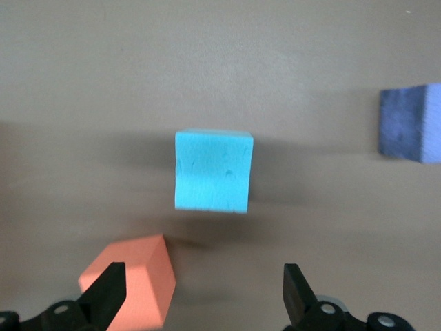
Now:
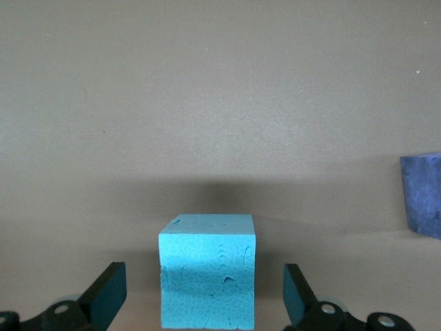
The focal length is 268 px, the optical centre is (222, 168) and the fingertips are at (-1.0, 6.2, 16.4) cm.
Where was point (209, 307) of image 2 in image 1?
[212, 192]
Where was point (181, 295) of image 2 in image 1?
[191, 183]
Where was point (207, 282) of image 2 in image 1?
[212, 173]
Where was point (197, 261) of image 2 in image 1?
[206, 156]
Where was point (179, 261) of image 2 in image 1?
[191, 156]
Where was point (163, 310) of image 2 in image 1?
[177, 194]
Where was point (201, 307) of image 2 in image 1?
[207, 192]
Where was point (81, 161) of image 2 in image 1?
[101, 76]
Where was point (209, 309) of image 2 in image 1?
[213, 195]
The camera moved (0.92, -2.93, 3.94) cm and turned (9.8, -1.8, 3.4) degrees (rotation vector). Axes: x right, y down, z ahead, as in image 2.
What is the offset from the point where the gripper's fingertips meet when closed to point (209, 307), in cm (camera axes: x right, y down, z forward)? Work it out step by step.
Same point in image 1: (212, 192)
Lens distortion: small
With the camera's turn undone = (212, 192) rotated by (-9.8, 1.8, -3.4) degrees = (223, 240)
Shift in y = 240 − 307 = -67 px
Pixels from centre = 240 − 168 = 72 px
Depth = (focal length × move down − pixels from centre × move ahead) / shift = (268 × (-2.93) − 72 × 3.94) / (-67) = (-785.24 − 283.68) / (-67) = -1068.92 / (-67) = 16.0 cm
Right of the camera = (x − centre x) × depth / focal length = (209 − 222) × 16.0 / 268 = -0.8 cm
Down from the camera = (y − centre y) × depth / focal length = (307 − 168) × 16.0 / 268 = 8.3 cm
From the fingertips = (right, down, depth) − fingertips = (-0.8, 8.3, 16.0) − (-1.0, 6.2, 16.4) = (0.2, 2.1, -0.4) cm
If I closed now, would that point be between the fingertips? no
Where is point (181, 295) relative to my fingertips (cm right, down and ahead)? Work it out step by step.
Same point in image 1: (191, 183)
Lens distortion: small
With the camera's turn undone = (191, 183) rotated by (-9.8, 1.8, -3.4) degrees = (201, 231)
Shift in y = 231 − 295 = -64 px
Pixels from centre = 231 − 168 = 63 px
Depth = (focal length × move down − pixels from centre × move ahead) / shift = (268 × (-2.93) − 63 × 3.94) / (-64) = (-785.24 − 248.22) / (-64) = -1033.46 / (-64) = 16.1 cm
Right of the camera = (x − centre x) × depth / focal length = (181 − 222) × 16.1 / 268 = -2.5 cm
Down from the camera = (y − centre y) × depth / focal length = (295 − 168) × 16.1 / 268 = 7.6 cm
From the fingertips = (right, down, depth) − fingertips = (-2.5, 7.6, 16.1) − (-1.0, 6.2, 16.4) = (-1.5, 1.4, -0.3) cm
If I closed now, would that point be between the fingertips? maybe
